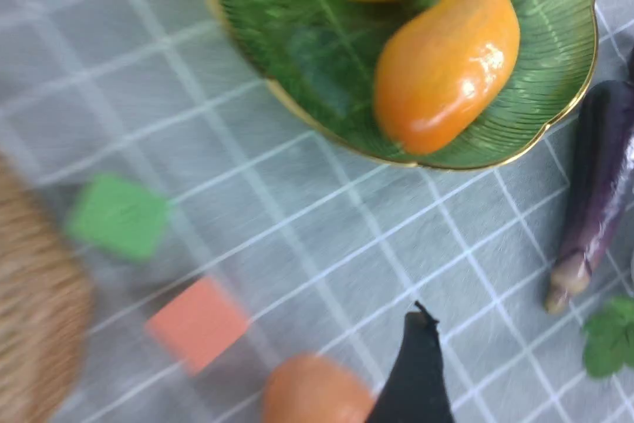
Query: If the camera were level and pointing due south, would the eggplant @ column 610, row 134 be toward the east or west?
Result: west
Query: If the image centre were the origin and the x-axis pointed left, would the eggplant @ column 610, row 134's x value be negative or positive?
Result: negative
